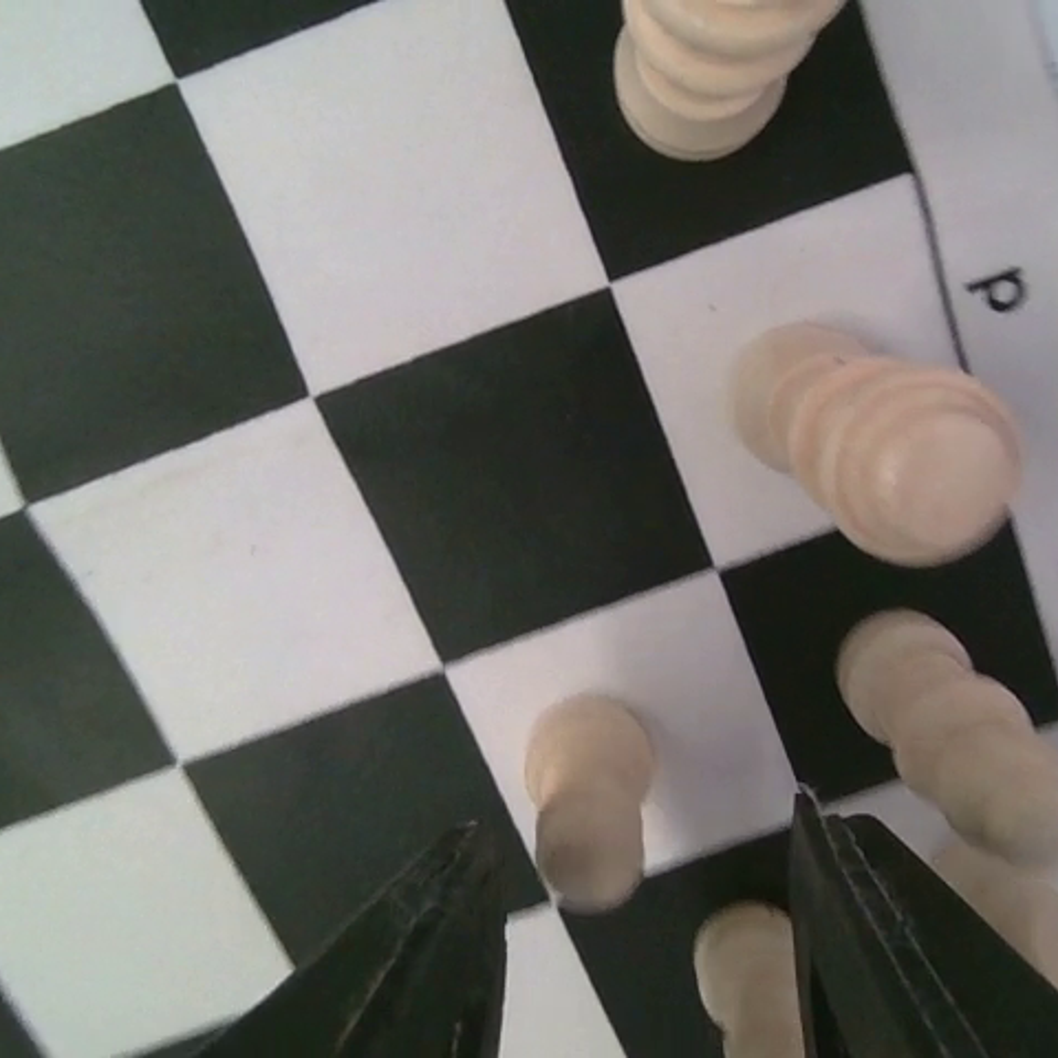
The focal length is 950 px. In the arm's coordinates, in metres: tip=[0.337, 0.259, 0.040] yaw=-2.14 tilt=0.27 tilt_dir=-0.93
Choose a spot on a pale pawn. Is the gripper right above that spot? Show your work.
Pale pawn: pixel (589, 805)
Spot straight below the gripper: (658, 808)
Error right in the image ≈ -0.007 m
Error up in the image ≈ 0.002 m
Image right, in the arm's axes = (cos(yaw), sin(yaw)) = (cos(-2.14), sin(-2.14)) = (-0.539, -0.842)
Image up, in the arm's axes = (-sin(yaw), cos(yaw)) = (0.842, -0.539)
Move = error right × image right + error up × image up = -0.007 × (-0.539, -0.842) + 0.002 × (0.842, -0.539) = (0.005, 0.005) m
Target = tip + move = (0.337, 0.259) + (0.005, 0.005) = (0.342, 0.264) m
Length of the move = √(0.005² + 0.005²) = 0.007 m
Lined up (within 0.02 m)? 0.007 < 0.02, so yes
